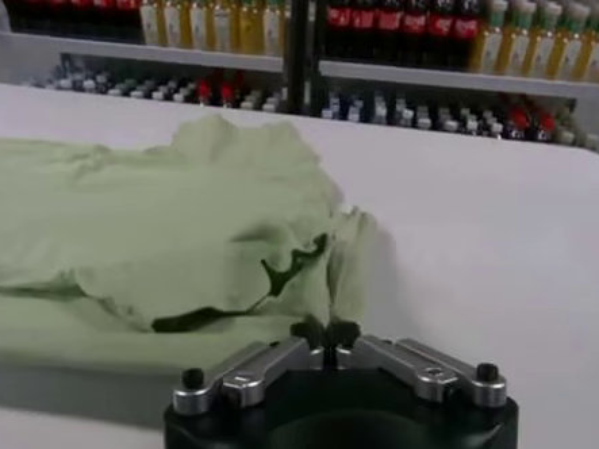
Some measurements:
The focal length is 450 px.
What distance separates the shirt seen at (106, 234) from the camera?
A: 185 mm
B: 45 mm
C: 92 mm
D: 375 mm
D
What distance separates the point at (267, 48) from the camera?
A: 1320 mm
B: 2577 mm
A
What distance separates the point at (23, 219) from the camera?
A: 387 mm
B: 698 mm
A
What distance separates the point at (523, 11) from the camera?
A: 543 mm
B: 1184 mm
B
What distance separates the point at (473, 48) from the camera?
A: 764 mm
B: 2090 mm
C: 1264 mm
C
